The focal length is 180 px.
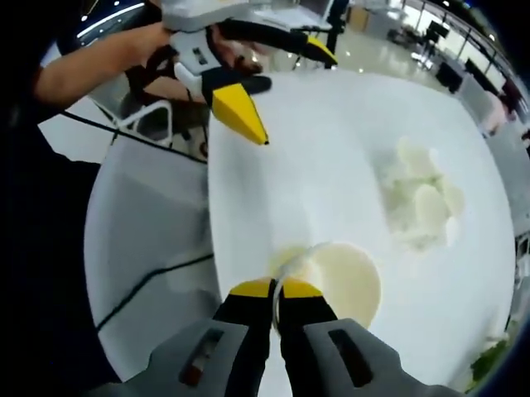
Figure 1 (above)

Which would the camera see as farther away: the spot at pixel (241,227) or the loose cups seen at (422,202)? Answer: the spot at pixel (241,227)
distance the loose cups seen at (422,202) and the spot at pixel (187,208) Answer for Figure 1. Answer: 13.6 inches
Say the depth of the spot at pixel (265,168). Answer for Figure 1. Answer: 11.2 inches
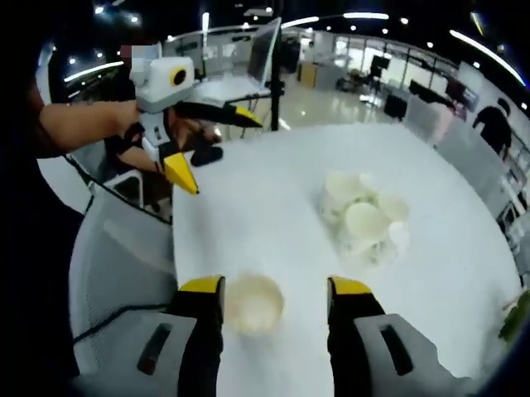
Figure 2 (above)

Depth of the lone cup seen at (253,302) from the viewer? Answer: 6.5 inches
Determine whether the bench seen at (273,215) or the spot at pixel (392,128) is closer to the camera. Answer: the bench seen at (273,215)
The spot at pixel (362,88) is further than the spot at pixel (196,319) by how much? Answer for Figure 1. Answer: 5.9 inches
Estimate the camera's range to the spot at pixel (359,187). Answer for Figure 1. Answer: 10.5 inches
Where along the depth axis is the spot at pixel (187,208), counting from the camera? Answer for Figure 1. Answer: 10.1 inches
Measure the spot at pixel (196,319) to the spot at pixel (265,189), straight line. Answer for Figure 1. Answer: 9.4 inches
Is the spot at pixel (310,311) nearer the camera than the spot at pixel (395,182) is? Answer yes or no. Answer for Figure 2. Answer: yes
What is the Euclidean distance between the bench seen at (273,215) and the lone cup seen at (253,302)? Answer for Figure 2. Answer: 7.8 inches
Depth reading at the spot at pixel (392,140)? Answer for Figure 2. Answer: 23.9 inches
